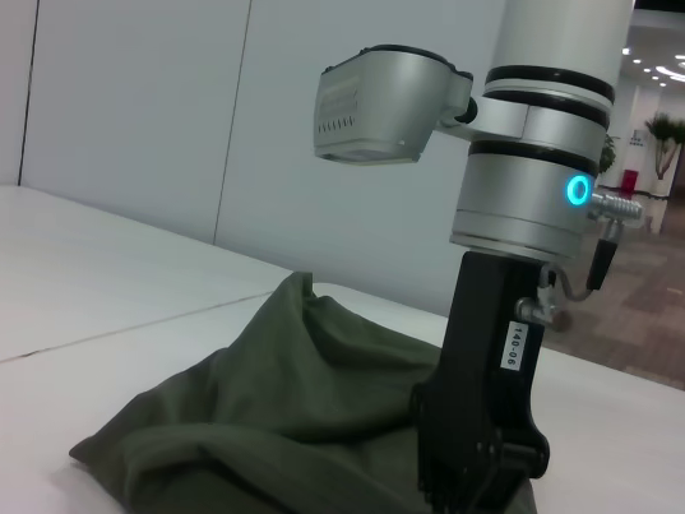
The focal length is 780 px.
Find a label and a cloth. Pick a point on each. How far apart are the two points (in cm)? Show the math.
Label: at (518, 332), depth ≈ 36.3 cm
Cloth: at (292, 421), depth ≈ 49.4 cm
Gap across the image ≈ 12.7 cm
Depth gap = 49.4 − 36.3 = 13.1 cm
Distance = √(gap across the image² + depth gap²) = √(12.7² + 13.1²) = 18.2 cm
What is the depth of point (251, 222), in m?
1.105
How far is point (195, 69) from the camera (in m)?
1.127
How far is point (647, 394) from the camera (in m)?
0.762
